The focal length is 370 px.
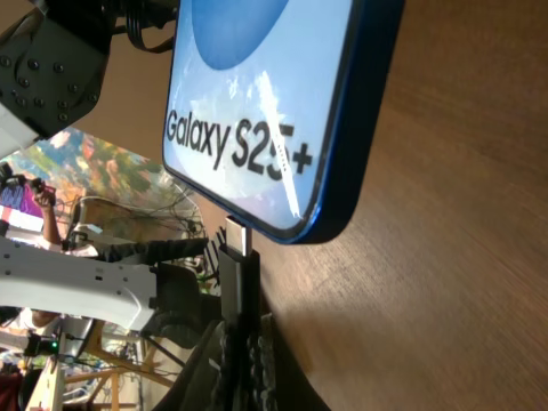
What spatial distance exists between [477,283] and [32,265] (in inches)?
16.06

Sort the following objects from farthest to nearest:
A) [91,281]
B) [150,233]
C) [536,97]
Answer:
1. [150,233]
2. [91,281]
3. [536,97]

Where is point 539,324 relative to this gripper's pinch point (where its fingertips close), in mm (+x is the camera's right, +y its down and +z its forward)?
(195, 49, 185)

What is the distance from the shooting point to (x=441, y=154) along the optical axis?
0.383 meters

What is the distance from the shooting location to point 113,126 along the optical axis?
2.727 ft

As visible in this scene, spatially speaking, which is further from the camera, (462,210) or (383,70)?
(462,210)

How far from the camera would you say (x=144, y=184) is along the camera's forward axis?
2714mm

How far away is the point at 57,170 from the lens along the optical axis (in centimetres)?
246.3

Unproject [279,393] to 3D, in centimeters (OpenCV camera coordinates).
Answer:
(0.1, 3.2, 6.2)

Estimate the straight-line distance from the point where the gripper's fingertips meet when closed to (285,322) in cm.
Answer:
40.4

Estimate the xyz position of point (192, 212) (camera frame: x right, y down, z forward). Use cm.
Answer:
(-59.9, 5.4, 265.7)

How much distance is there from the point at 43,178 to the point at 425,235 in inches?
107.95

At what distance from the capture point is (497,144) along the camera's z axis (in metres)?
0.343

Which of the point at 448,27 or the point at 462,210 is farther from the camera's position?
the point at 448,27

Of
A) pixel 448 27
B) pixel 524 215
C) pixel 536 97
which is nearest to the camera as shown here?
pixel 524 215

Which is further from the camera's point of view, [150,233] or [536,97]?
[150,233]

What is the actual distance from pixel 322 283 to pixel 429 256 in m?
0.136

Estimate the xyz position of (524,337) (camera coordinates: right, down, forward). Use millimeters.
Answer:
(178, 94, 283)

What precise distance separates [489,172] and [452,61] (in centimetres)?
14.2

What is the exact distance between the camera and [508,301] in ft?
0.976

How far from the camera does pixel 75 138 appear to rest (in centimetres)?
240.6

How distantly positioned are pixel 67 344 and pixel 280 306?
4.978 feet

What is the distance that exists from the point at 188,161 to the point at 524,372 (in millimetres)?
300

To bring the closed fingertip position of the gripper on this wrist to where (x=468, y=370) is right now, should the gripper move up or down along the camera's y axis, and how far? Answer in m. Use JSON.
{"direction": "down", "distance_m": 0.094}

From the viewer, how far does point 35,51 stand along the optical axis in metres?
0.200

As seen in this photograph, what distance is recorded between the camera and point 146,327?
41.5 cm

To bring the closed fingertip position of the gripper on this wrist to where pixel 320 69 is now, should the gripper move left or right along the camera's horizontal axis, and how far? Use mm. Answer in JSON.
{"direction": "right", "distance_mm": 16}
